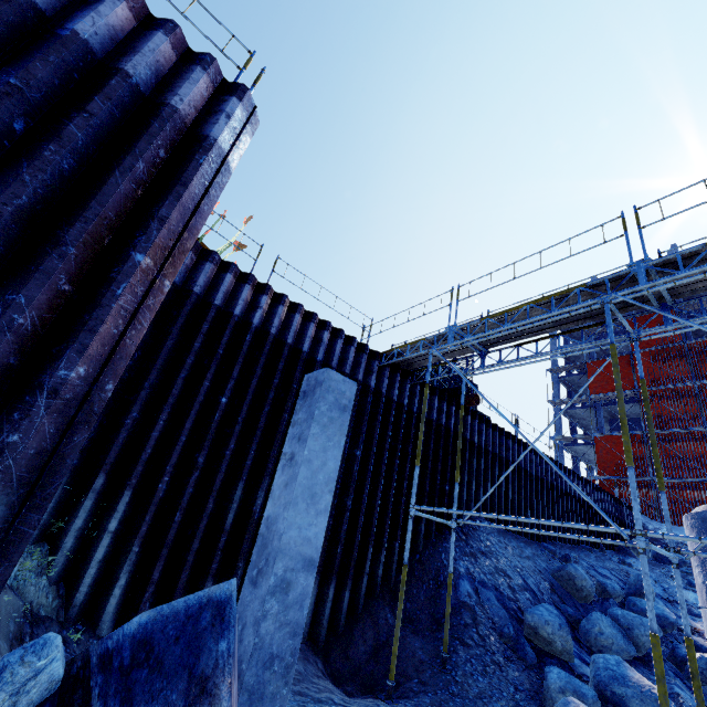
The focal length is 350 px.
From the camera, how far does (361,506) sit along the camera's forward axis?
9.46 m

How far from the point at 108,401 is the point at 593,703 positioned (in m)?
10.1

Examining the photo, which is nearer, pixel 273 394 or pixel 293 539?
pixel 293 539

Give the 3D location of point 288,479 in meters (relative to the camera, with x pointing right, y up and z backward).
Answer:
(-0.85, -1.66, -4.64)

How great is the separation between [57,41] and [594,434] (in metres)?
41.5

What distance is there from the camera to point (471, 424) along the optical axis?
45.2ft

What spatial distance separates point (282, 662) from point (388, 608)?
19.9 feet

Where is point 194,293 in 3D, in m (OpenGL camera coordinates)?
(-3.56, 1.35, -7.94)

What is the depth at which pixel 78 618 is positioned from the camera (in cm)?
562

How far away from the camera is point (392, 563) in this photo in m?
9.69

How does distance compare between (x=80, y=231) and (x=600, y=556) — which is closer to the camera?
(x=80, y=231)

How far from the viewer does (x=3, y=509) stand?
2.65 m

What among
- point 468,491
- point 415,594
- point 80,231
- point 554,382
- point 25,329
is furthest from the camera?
point 554,382

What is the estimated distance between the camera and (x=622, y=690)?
634 centimetres

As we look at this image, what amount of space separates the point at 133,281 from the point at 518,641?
10561 mm

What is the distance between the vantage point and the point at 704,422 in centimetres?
2988

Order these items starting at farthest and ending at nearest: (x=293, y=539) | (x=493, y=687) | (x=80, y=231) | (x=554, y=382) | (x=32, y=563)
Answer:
(x=554, y=382)
(x=493, y=687)
(x=32, y=563)
(x=293, y=539)
(x=80, y=231)

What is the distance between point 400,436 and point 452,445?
2.84 metres

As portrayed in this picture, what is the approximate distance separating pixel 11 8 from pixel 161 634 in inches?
219

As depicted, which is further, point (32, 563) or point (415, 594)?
point (415, 594)

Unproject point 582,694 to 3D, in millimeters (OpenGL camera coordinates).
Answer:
(4043, -6010, -6234)

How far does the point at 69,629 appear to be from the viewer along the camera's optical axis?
539 cm

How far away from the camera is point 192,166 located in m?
4.21
